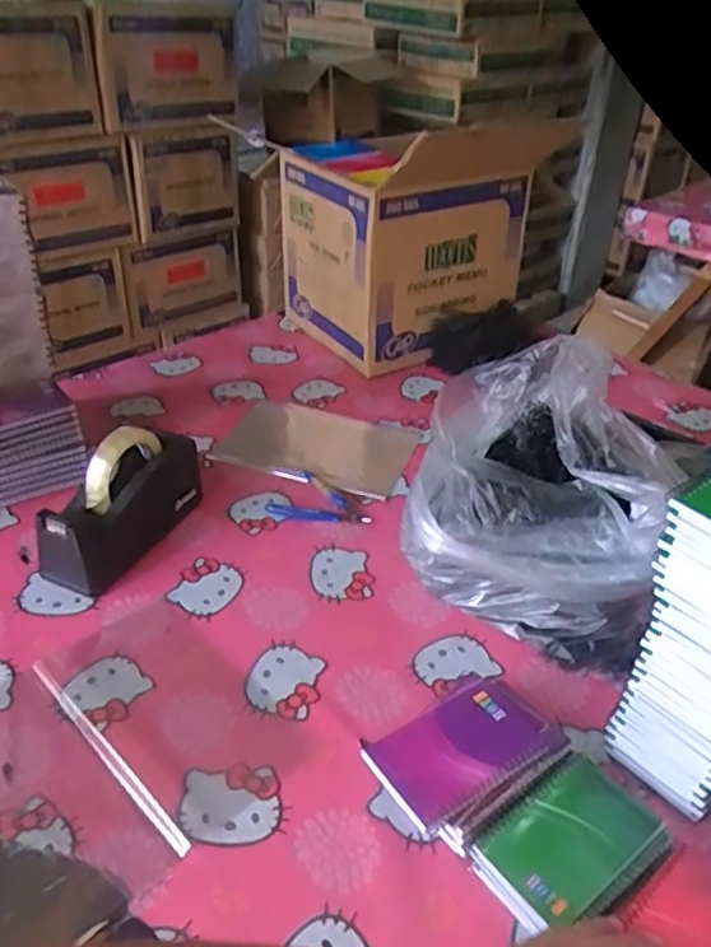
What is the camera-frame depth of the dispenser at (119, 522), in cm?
82.4
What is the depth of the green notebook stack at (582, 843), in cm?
57.6
